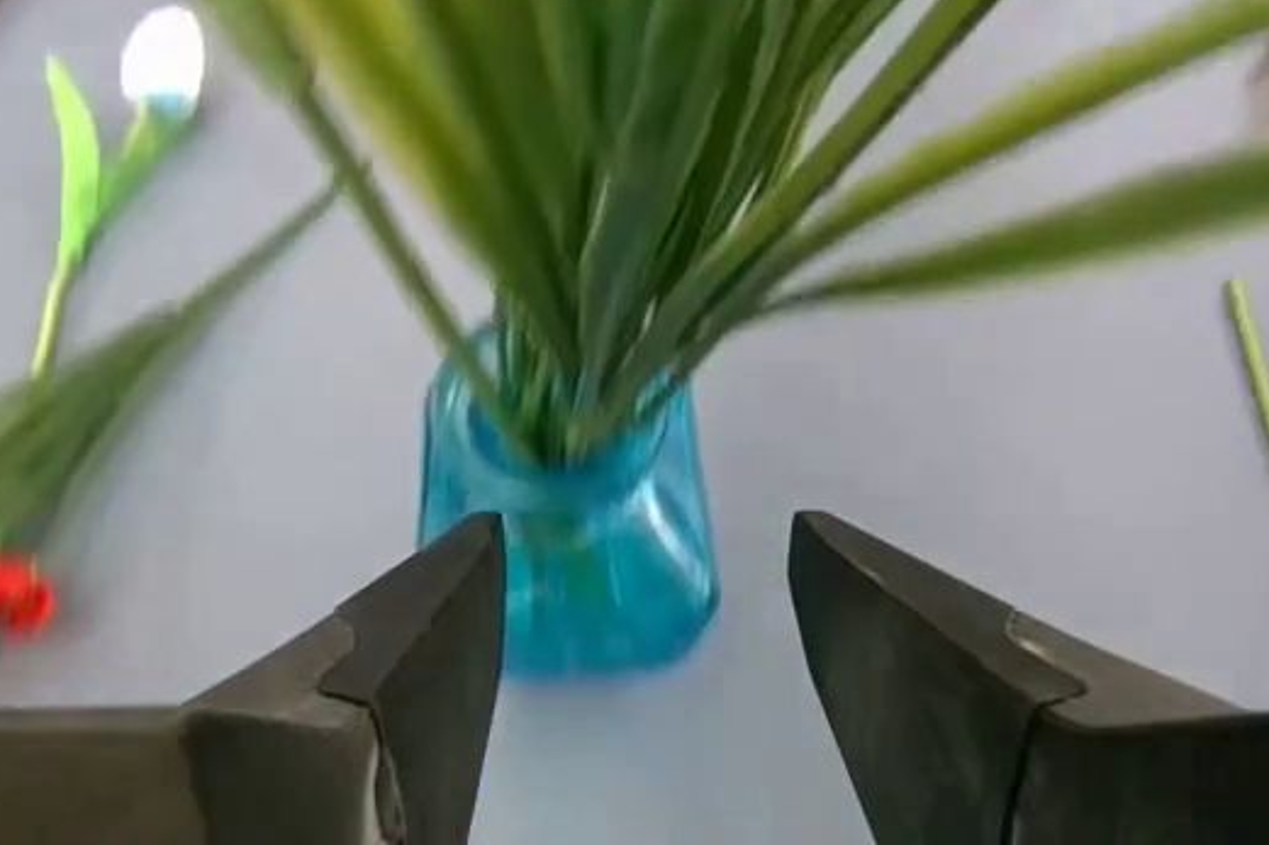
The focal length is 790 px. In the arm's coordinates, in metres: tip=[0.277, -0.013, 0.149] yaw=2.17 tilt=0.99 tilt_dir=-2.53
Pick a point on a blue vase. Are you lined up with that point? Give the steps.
Blue vase: at (612, 578)
Spot straight below the gripper: (620, 782)
Gap right in the picture ≈ -0.004 m
Gap up in the picture ≈ 0.023 m
Picture right, in the arm's axes = (cos(yaw), sin(yaw)) = (cos(2.17), sin(2.17)) = (-0.564, 0.826)
Picture up, in the arm's axes = (-sin(yaw), cos(yaw)) = (-0.826, -0.564)
Move = gap right · picture right + gap up · picture up = -0.004 · (-0.564, 0.826) + 0.023 · (-0.826, -0.564) = (-0.017, -0.016) m
Goal = tip + move = (0.277, -0.013) + (-0.017, -0.016) = (0.260, -0.029) m
Distance to move = √((-0.017)² + (-0.016)²) = 0.023 m
Lined up (within 0.02 m)? 0.023 ≥ 0.02, so no
